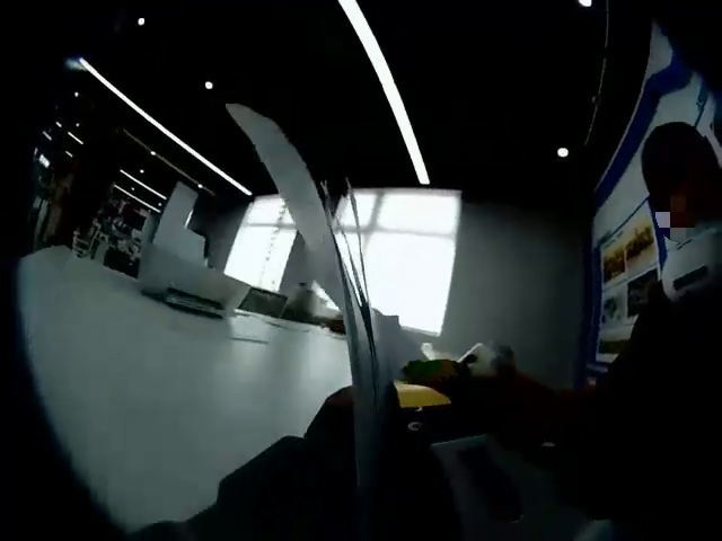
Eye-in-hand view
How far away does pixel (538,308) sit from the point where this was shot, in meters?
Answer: 2.035 meters
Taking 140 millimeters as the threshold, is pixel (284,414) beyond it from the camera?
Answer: Yes
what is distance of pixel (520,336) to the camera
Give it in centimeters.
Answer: 202.8 centimeters
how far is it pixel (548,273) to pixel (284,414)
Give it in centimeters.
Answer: 266.9 centimeters
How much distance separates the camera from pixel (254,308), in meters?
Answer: 1.650 meters
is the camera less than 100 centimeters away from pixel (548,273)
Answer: No
